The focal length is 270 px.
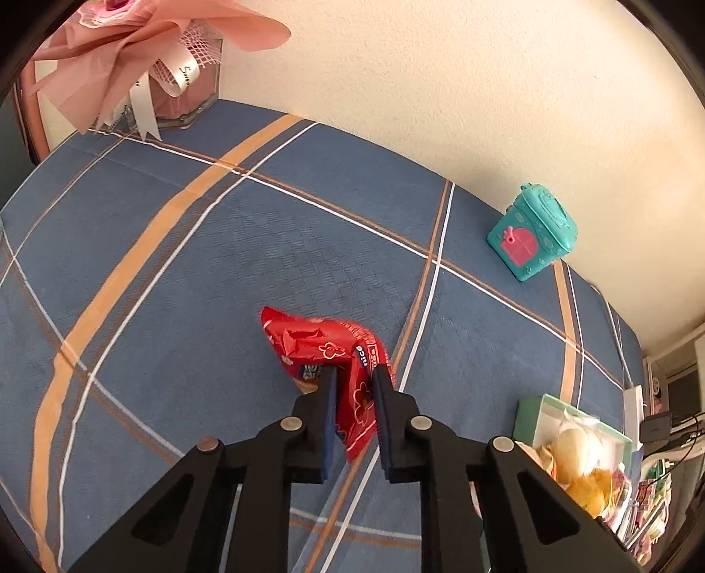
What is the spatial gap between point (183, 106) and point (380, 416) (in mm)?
398

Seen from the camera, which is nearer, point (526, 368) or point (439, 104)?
point (526, 368)

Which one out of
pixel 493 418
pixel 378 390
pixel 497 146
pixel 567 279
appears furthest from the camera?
pixel 567 279

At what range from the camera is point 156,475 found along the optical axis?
11.0 centimetres

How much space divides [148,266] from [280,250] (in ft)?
0.358

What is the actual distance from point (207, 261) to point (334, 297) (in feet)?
0.329

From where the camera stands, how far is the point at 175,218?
0.615 ft

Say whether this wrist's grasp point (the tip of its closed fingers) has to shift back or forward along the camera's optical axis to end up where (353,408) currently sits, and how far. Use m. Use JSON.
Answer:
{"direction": "back", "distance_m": 0.018}

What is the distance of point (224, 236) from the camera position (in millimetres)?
193

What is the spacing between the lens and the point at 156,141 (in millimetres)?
224

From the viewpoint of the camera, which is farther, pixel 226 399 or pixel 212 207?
pixel 212 207

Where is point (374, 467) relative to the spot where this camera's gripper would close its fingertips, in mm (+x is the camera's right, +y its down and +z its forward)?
(15, 72, 21)

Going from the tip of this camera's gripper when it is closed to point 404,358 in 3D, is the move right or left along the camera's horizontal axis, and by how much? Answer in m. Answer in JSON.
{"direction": "right", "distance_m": 0.038}

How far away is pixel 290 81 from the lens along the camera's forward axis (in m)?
0.261

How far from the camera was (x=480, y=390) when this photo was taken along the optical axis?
0.193 meters

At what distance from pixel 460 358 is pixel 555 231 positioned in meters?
0.160

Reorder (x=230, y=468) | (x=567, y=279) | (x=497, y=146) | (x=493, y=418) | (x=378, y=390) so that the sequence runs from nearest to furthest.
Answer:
(x=230, y=468), (x=378, y=390), (x=493, y=418), (x=497, y=146), (x=567, y=279)

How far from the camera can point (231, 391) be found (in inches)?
5.91

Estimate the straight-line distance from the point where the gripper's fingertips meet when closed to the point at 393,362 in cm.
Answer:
6.3

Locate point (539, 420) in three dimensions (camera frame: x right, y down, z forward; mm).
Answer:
(167, 104, 180)

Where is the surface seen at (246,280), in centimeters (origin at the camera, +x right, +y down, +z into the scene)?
(-7.5, -1.6, 18.3)

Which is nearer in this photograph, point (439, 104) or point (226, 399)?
point (226, 399)

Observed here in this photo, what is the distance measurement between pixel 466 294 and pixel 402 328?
0.256 feet

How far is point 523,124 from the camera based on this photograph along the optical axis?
216 millimetres

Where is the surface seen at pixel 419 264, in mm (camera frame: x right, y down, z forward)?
(59, -34, 229)

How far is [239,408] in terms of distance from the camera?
14.7 centimetres

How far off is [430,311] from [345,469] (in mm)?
134
